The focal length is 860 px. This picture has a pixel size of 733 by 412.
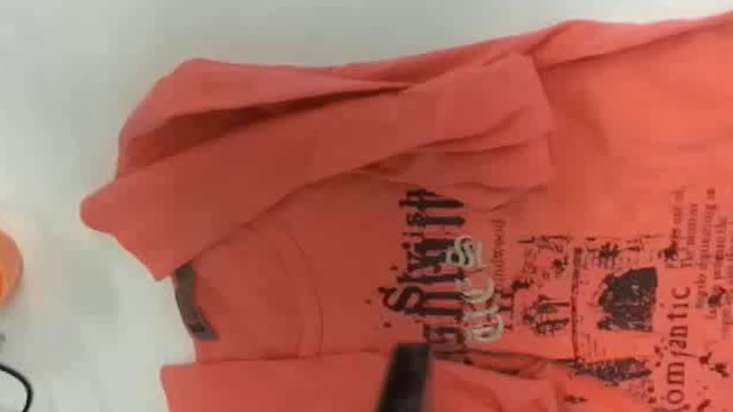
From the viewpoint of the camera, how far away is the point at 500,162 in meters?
0.485

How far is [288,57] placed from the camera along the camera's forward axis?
1.687 ft

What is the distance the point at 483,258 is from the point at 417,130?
0.344 feet

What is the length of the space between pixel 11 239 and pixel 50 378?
4.51 inches

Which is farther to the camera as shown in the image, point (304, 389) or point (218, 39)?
point (304, 389)

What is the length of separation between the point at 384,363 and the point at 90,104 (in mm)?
245

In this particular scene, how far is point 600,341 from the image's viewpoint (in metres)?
0.535

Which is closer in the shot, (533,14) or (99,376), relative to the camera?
(533,14)

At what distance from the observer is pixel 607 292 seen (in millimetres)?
521

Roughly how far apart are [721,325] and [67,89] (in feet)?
1.402

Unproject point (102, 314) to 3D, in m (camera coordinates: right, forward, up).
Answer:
(-0.180, 0.625, -0.076)

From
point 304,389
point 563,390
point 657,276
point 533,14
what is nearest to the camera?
point 533,14

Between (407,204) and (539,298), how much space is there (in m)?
0.103

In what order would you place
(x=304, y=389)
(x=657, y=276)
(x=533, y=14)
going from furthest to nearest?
(x=304, y=389) → (x=657, y=276) → (x=533, y=14)

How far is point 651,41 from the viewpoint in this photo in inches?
17.63

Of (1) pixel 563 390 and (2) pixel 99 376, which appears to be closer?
(1) pixel 563 390

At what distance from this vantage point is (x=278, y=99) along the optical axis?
49.5 cm

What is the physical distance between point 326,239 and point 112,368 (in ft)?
0.662

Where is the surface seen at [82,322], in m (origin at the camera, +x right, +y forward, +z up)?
(-0.195, 0.631, -0.083)

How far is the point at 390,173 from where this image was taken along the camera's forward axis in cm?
51.5

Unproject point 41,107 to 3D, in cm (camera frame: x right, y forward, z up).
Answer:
(-19.5, 56.6, 5.9)

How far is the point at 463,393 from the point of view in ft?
1.843

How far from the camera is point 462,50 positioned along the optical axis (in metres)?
0.483
